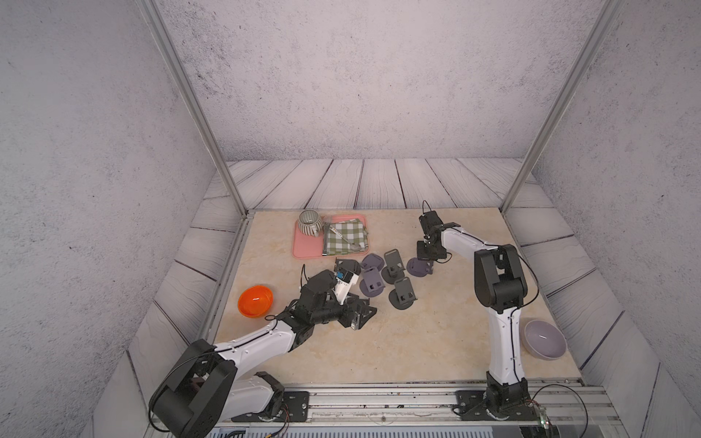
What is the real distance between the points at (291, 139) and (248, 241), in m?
0.45
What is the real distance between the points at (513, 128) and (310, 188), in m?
0.81
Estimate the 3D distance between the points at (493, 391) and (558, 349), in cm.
29.6
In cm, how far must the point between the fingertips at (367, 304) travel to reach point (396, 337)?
16.2
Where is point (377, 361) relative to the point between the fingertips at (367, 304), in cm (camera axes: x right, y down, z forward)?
3.1, 17.4, 1.0
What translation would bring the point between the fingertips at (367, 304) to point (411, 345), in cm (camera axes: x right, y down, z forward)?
13.9, 13.7, 4.0
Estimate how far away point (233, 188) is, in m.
1.16
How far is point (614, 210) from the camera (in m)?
0.73
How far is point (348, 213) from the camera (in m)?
1.24
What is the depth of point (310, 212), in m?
1.15
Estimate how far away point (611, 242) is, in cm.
74.3
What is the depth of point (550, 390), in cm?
77.8
